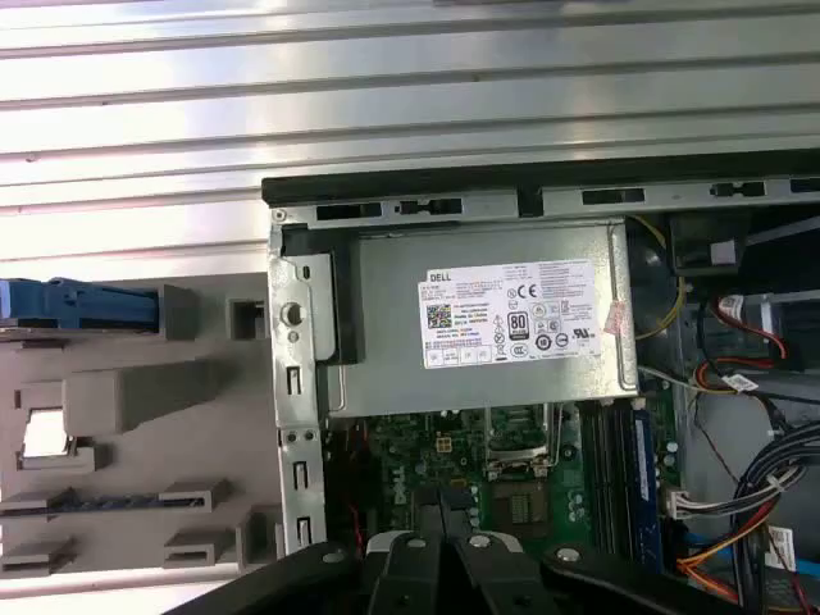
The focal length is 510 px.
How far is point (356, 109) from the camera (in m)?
0.383
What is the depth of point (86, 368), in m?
0.363
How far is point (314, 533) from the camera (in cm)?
20.0
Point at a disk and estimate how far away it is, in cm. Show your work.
Location: (77, 303)
Opposite edges: (79, 328), (80, 281)
Size in the image = sqrt((80 - 79)**2 + (328 - 281)**2) = 47 px
Physical size ~ 2.3 cm
Distance from the camera = focal length * physical size / size in the image = 510 * 2.3 / 47 = 25.0 cm
